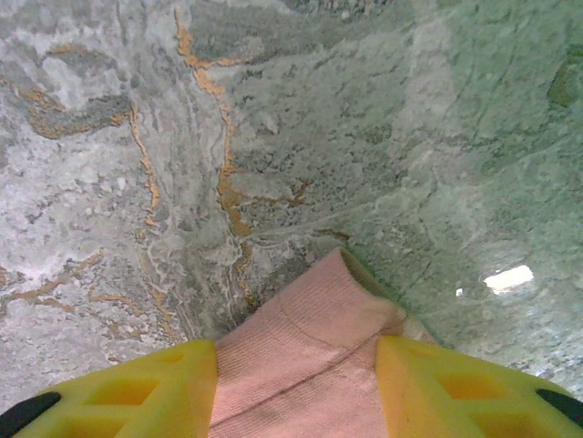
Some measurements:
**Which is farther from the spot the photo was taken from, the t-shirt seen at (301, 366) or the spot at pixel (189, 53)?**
t-shirt seen at (301, 366)

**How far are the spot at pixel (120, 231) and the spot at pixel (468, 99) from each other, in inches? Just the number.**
3.3

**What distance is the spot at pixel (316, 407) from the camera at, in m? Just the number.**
0.105

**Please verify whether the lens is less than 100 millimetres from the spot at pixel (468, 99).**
Yes

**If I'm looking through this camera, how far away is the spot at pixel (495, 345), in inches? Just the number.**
3.6

